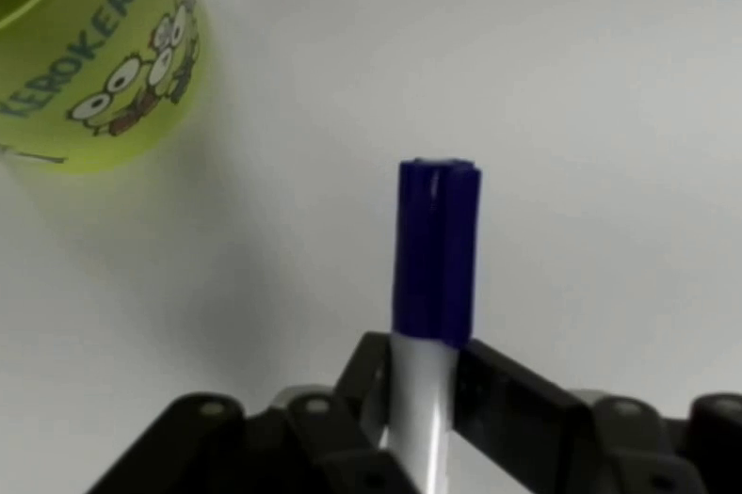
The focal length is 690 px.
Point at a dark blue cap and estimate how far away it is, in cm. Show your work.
Pixel: (439, 182)
Edges: (430, 338), (441, 160)
Size in the image = √((441 - 430)² + (338 - 160)²) = 178 px
Actual size ≈ 3.9 cm
Depth = focal length × actual size / size in the image = 690 × 3.9 / 178 = 15.1 cm
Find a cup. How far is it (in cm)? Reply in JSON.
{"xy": [37, 48], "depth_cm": 13.1}
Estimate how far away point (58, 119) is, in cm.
16.2
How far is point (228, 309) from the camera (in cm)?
21.3
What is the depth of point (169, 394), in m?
0.213
